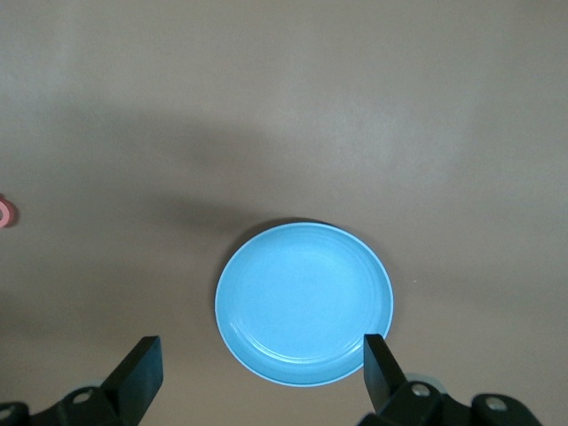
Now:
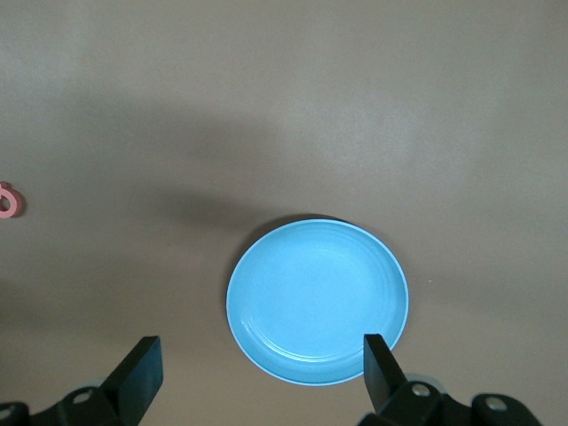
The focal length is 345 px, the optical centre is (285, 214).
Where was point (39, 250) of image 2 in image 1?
[32, 258]
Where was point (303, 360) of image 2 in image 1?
[292, 361]
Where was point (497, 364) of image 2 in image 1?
[483, 362]
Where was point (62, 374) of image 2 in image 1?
[57, 379]
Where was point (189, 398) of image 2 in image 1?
[182, 401]
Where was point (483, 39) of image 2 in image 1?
[457, 45]
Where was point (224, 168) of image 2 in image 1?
[211, 174]
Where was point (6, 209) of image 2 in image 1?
[0, 219]
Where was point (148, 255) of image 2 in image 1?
[139, 260]
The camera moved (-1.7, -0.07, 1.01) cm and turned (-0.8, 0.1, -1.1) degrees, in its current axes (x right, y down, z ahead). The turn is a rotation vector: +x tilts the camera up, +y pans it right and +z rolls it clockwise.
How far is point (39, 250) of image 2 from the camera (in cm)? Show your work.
Match in image 1: (32, 258)
Lens distortion: small
Corrected for the turn = (32, 258) rotated by (0.8, -0.1, 1.1) degrees = (31, 248)
Shift in x = 31 - 39 = -8 px, too small to triangulate
Estimated depth ≈ 38.5 cm
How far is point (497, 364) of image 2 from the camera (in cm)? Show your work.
Match in image 1: (483, 362)
Lens distortion: small
Corrected for the turn = (483, 362) rotated by (0.8, -0.1, 1.1) degrees = (478, 360)
Shift in x = 478 - 497 = -19 px
Pixels from centre = 478 - 285 = 193 px
Depth = (focal length * move right - pixels from centre * move ahead) / shift = (345 * (-1.7) - 193 * 1.01) / (-19) = (-586.5 - 194.93) / (-19) = -781.43 / (-19) = 41.1 cm
